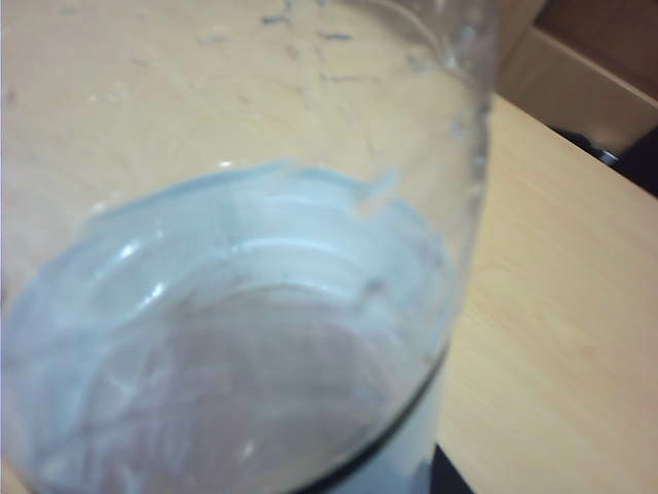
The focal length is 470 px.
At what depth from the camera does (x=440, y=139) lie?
0.45 metres

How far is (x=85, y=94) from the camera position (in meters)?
0.29

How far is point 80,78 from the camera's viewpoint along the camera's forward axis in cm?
29.6

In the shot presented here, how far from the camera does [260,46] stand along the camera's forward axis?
0.43 meters

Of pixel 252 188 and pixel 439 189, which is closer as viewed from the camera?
pixel 252 188

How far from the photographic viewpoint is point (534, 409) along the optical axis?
0.805 feet

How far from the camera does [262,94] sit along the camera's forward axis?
0.37 m

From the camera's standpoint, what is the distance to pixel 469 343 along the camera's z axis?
258 mm

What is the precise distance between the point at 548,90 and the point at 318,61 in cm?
86.9

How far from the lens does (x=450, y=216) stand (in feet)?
1.17

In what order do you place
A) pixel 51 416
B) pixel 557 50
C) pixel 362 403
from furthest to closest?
pixel 557 50 > pixel 362 403 > pixel 51 416

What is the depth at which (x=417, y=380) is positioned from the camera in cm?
22.7

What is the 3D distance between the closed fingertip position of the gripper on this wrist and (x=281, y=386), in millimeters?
109

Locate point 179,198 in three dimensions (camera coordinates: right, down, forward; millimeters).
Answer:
(-83, -25, 251)

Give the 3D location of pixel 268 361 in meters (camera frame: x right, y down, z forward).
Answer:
(-0.029, 0.052, 0.208)

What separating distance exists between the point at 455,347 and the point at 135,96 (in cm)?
25.2

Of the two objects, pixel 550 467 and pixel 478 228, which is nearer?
pixel 550 467

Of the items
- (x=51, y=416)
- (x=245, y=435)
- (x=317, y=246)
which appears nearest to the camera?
(x=51, y=416)

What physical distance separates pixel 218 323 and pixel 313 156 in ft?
0.54

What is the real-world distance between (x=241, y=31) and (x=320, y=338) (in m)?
0.33

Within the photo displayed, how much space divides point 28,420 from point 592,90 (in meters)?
1.24

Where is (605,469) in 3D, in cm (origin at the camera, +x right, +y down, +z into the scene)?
(13.8, 11.4, 23.8)

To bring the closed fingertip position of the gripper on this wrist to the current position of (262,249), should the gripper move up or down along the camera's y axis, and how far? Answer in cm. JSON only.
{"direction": "up", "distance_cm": 3.5}

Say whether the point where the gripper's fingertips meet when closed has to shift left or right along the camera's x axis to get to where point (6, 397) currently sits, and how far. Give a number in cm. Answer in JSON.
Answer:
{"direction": "left", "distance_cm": 10.0}

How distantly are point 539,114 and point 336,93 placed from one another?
90.4 centimetres

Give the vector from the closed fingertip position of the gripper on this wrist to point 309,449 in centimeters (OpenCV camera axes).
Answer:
(-0.1, 4.3, 8.8)
